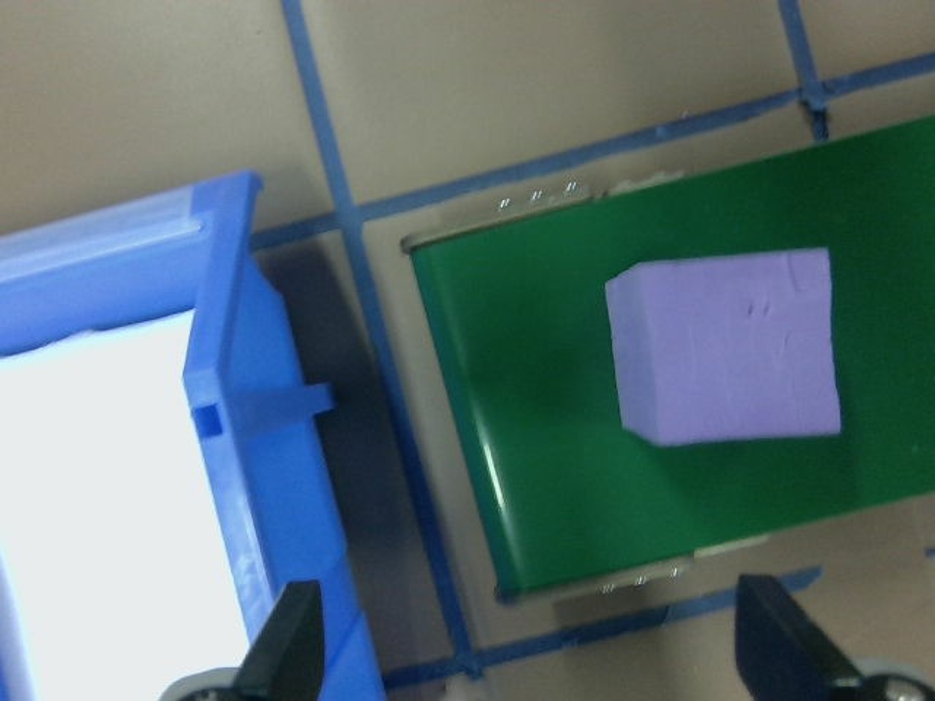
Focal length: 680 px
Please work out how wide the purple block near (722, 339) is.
roughly 0.076 m
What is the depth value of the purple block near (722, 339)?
roughly 0.237 m
